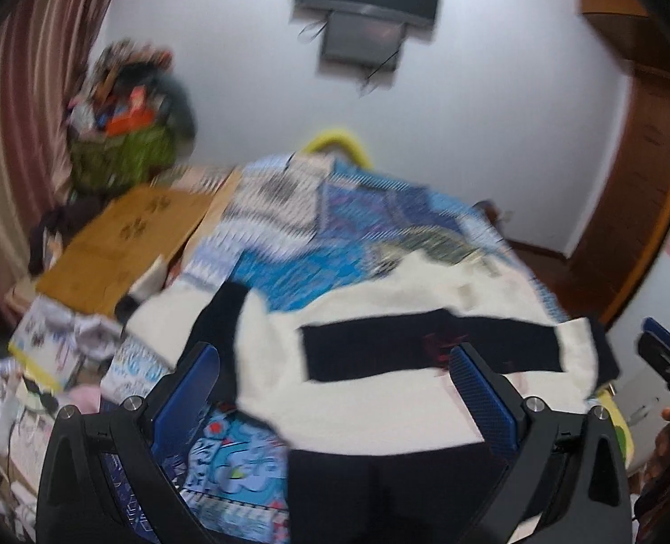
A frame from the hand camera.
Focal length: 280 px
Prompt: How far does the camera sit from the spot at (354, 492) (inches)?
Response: ~6.0 inches.

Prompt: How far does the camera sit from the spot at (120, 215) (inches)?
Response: ~22.7 inches.

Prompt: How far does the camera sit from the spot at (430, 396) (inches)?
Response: ~9.3 inches.

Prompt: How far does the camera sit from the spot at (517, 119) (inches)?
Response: ~49.5 inches.

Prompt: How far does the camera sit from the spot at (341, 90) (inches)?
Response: ~49.2 inches.

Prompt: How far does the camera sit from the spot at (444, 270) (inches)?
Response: ~16.1 inches.

